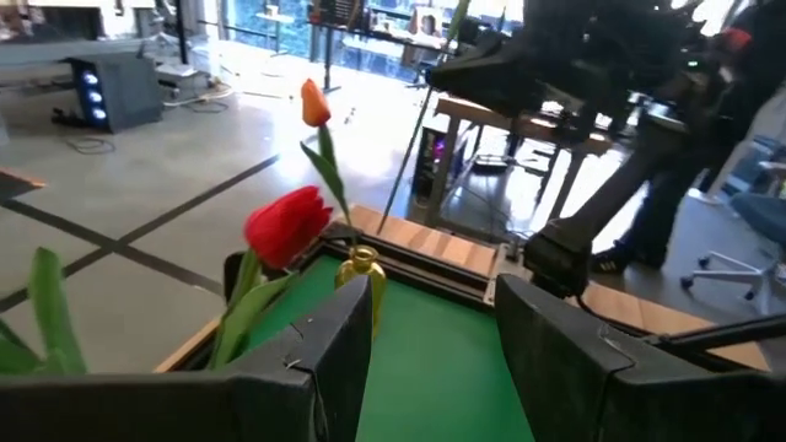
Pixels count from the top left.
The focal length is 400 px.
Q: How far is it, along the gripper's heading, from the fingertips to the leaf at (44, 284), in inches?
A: Around 2.6 inches forward.
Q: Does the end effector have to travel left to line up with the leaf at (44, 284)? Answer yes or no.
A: yes
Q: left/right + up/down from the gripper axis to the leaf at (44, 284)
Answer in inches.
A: You'd move 6.9 inches left and 1.3 inches down.
